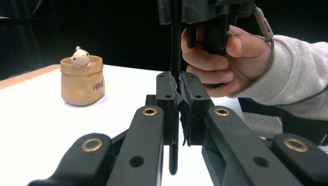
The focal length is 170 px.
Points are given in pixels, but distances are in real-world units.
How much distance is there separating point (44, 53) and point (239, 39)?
1.512 m

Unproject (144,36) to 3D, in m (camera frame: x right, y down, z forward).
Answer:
(-0.098, -0.290, 0.866)

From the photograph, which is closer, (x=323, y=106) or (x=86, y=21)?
(x=323, y=106)

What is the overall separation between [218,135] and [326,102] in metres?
0.290

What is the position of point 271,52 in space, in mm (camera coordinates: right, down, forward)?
(128, -48, 199)

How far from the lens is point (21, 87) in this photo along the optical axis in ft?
1.219

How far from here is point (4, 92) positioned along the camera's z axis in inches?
13.87

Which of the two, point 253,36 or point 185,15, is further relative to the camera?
point 253,36

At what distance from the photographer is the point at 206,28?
180 mm

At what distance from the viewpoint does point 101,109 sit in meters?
0.314

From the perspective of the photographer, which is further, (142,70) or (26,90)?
(142,70)

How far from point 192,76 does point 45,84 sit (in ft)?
1.345

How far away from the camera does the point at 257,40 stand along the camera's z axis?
17.4 cm

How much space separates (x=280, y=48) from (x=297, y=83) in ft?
0.176

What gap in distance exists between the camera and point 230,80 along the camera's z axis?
0.188 m

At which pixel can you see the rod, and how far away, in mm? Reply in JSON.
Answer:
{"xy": [175, 46], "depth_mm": 102}

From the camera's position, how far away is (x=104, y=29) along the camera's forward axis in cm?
97.6

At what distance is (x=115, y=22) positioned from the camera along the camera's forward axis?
92.2 cm
